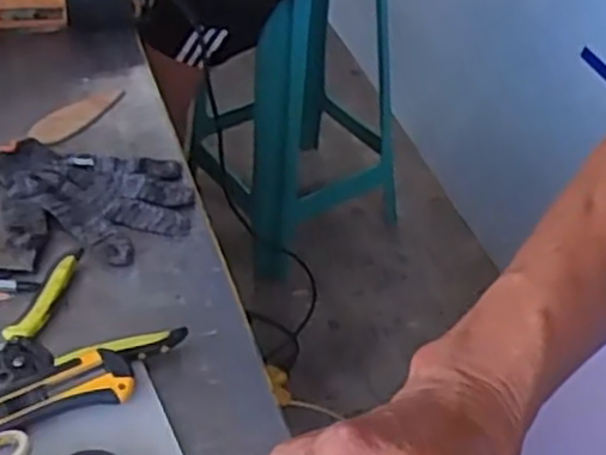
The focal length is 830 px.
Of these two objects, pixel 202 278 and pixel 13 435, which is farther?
pixel 202 278

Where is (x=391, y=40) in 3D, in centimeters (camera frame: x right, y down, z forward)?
(18.4, -39.2, 176.0)

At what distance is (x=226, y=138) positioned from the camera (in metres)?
1.88

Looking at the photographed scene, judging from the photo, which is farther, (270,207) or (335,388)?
(270,207)

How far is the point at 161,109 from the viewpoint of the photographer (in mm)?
870

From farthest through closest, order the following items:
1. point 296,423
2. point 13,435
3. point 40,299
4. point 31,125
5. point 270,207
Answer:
point 270,207 > point 296,423 > point 31,125 > point 40,299 > point 13,435

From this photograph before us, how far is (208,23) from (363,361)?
70.2cm

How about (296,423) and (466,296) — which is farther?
(466,296)

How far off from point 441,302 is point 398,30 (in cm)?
56.8

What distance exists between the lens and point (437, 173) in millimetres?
2013

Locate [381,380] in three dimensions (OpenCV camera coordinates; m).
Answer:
(0.147, 0.286, 1.549)

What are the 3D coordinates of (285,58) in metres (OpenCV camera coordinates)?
(-0.038, -0.372, 1.845)

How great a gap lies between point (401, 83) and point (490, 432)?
163.7cm

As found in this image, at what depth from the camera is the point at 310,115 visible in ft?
6.50

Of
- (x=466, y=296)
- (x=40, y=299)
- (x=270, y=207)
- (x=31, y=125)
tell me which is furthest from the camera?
(x=270, y=207)

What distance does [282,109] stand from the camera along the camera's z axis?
1933 millimetres

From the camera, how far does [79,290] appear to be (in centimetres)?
68.0

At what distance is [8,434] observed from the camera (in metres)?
0.56

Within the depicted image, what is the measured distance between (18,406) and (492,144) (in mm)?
1595

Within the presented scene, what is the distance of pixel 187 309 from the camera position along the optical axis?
0.67 m

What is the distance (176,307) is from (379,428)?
417 millimetres

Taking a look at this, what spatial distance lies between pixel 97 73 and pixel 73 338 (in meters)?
0.39

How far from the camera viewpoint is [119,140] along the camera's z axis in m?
0.83
